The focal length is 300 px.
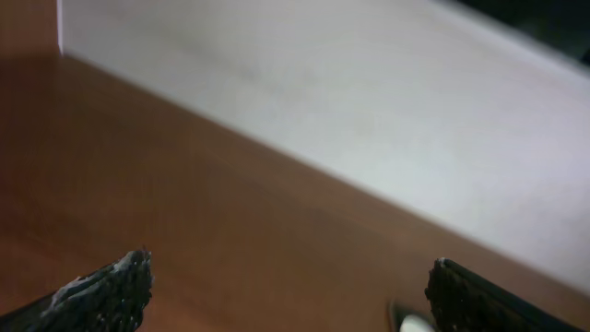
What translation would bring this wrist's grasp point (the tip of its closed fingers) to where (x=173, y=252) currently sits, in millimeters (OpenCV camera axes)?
(-142, 67, 255)

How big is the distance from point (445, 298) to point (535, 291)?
73.0cm

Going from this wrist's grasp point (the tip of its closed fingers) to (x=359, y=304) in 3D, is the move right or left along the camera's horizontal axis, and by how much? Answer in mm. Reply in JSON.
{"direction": "right", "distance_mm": 86}

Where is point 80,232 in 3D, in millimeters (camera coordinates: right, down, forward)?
(-234, 72, 323)

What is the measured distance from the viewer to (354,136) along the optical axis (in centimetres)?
62.5

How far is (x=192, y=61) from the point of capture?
0.61m

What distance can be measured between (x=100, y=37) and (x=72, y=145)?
0.32 m

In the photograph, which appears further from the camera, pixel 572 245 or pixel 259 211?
pixel 572 245

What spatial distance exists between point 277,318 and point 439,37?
1.692 ft

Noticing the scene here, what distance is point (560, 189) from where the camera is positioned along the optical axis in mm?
607

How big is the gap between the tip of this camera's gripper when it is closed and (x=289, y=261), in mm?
332

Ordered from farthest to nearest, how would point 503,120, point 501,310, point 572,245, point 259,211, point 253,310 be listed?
1. point 572,245
2. point 503,120
3. point 259,211
4. point 253,310
5. point 501,310

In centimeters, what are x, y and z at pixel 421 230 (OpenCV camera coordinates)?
(26.8, 13.5, 63.5)

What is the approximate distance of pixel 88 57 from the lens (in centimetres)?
63.8

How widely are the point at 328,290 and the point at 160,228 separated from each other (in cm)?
23.1

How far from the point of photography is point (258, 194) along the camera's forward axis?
51.0cm

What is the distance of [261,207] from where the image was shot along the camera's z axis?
0.48 m

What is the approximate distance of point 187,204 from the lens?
42.3 cm

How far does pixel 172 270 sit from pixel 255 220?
0.483 ft

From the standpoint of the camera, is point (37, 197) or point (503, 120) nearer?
point (37, 197)

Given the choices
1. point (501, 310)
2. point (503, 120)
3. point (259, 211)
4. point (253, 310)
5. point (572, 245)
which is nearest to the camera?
point (501, 310)

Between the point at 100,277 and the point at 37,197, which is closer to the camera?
the point at 100,277

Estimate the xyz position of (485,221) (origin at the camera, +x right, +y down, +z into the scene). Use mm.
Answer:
(427, 124, 668)

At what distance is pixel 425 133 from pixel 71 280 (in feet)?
1.96

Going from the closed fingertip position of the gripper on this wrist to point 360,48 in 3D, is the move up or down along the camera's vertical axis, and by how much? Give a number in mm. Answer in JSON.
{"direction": "up", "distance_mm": 251}

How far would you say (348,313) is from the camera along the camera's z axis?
0.38m

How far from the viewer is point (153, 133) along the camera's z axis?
1.738 feet
